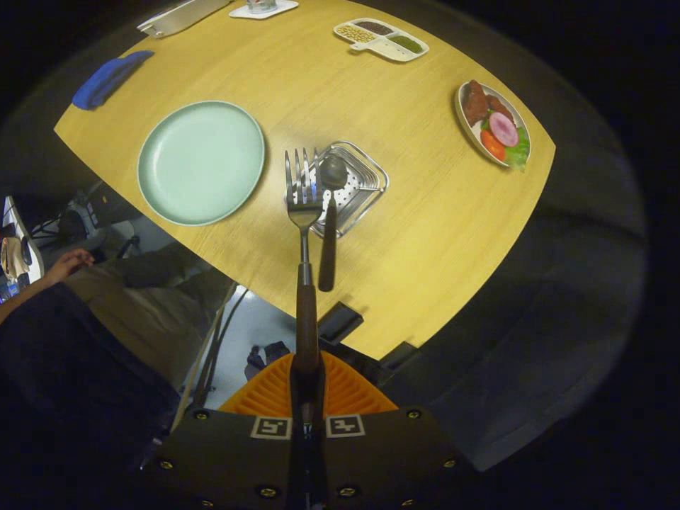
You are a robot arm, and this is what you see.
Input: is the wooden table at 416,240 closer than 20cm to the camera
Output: no
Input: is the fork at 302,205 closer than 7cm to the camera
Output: no
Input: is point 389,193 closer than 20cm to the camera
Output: no
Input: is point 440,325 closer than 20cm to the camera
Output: no
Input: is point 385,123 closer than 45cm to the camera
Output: yes
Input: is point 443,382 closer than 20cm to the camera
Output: no
